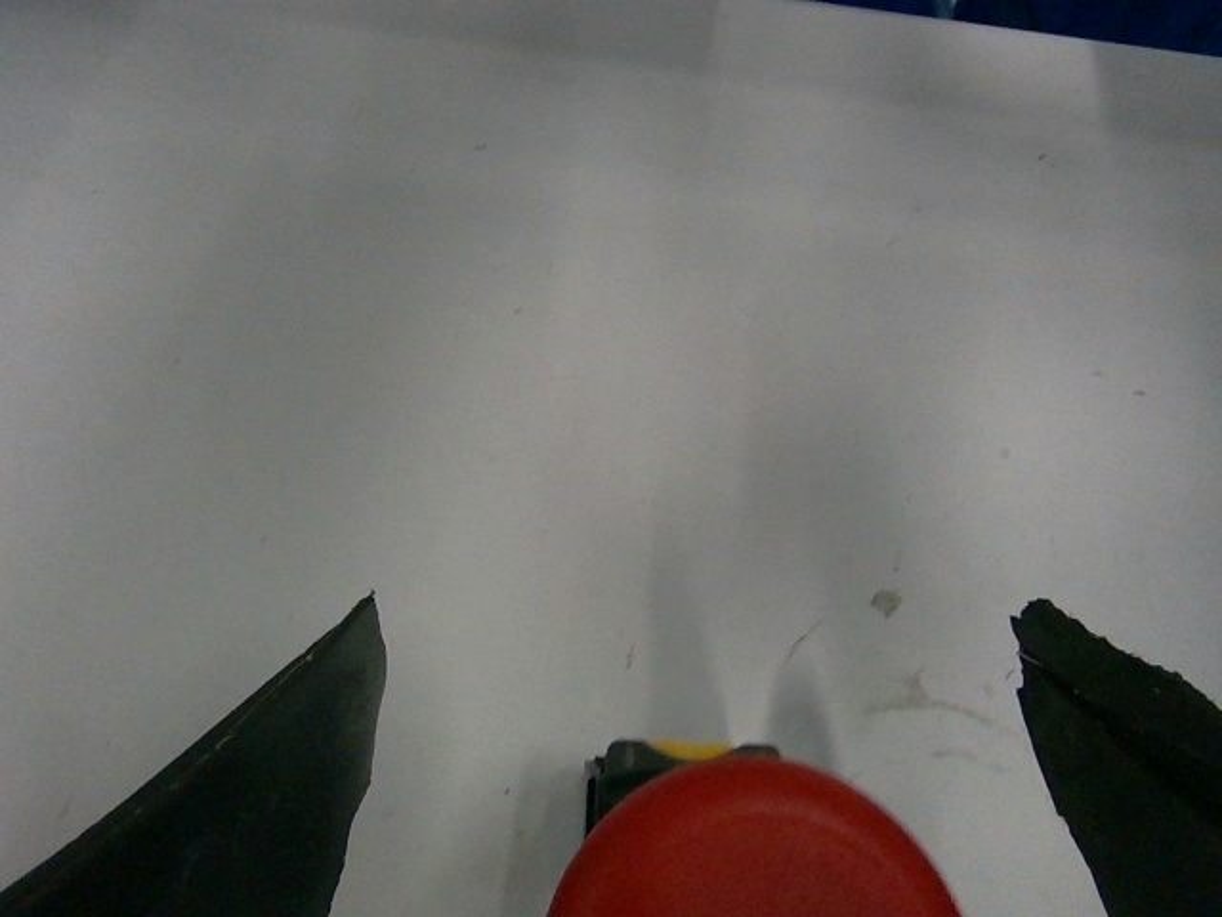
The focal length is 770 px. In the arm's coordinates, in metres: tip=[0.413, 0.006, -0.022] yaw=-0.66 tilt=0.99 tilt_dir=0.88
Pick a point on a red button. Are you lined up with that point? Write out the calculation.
Red button: at (757, 845)
Where the gripper would land if it went straight down: (664, 703)
Offset right in the image ≈ 0.002 m
Offset up in the image ≈ -0.024 m
Image right, in the arm's axes = (cos(yaw), sin(yaw)) = (cos(-0.66), sin(-0.66)) = (0.790, -0.613)
Image up, in the arm's axes = (-sin(yaw), cos(yaw)) = (0.613, 0.790)
Move = offset right * image right + offset up * image up = 0.002 * (0.790, -0.613) + (-0.024) * (0.613, 0.790) = (-0.013, -0.020) m
New position = tip + move = (0.413, 0.006) + (-0.013, -0.020) = (0.400, -0.014) m
Distance to move = sqrt((-0.013)^2 + (-0.020)^2) = 0.024 m
Lined up (within 0.02 m)? 0.024 >= 0.02, so no
